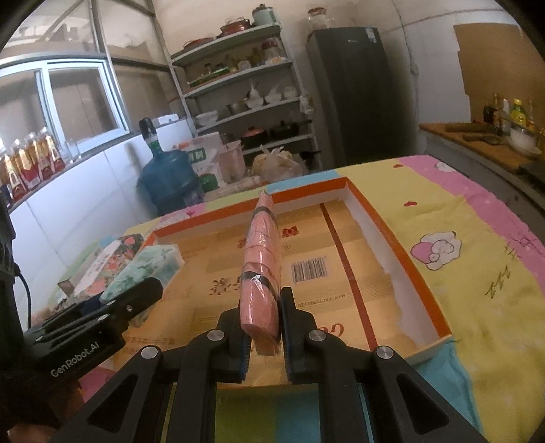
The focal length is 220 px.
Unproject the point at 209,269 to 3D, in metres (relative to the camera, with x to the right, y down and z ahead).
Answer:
(-0.072, 0.054, 0.236)

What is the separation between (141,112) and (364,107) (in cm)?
171.7

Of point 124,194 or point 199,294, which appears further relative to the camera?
point 124,194

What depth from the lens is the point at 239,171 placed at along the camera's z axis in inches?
55.23

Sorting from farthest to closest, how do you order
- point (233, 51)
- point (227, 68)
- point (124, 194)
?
point (233, 51) > point (227, 68) > point (124, 194)

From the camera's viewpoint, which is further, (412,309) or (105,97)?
(105,97)

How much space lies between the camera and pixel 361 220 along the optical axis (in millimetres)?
226

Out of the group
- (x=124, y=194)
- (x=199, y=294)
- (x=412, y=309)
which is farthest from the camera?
(x=124, y=194)

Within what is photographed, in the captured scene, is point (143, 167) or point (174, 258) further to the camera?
point (143, 167)

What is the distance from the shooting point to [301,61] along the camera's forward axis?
5.308 feet

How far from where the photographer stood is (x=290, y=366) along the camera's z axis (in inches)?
2.47

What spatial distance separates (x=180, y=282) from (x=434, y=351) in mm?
251

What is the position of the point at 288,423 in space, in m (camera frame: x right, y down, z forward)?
(0.010, 0.121, 0.089)

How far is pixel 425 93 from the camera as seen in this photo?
3.734 feet

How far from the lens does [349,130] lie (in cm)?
155.8

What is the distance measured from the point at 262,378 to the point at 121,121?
135.5cm

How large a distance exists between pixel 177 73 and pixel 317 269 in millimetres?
2129

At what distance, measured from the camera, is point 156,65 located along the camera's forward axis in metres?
1.33

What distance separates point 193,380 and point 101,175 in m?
0.93

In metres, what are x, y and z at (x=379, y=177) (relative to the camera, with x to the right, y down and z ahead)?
(0.172, -0.073, 0.319)

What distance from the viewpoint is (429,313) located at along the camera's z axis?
0.338 feet

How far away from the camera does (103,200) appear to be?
2.157 ft

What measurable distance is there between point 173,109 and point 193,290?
78.47 inches
